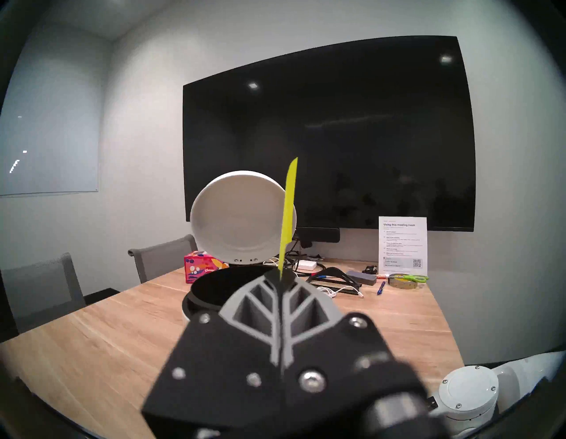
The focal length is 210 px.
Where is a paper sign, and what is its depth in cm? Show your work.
Position in the image: (403, 250)
Edge pixels: (379, 245), (427, 246)
Span in pixels = √((427 − 379)² + (246 − 245)²) = 48 px
Real span ≈ 21.5 cm
Depth = focal length × real span ÷ span in pixels = 210 × 21.5 ÷ 48 = 94.1 cm
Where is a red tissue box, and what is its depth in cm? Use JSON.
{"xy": [199, 262], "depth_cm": 89.9}
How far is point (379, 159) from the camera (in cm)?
98.7
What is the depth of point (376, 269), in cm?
104.2
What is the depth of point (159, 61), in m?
1.637
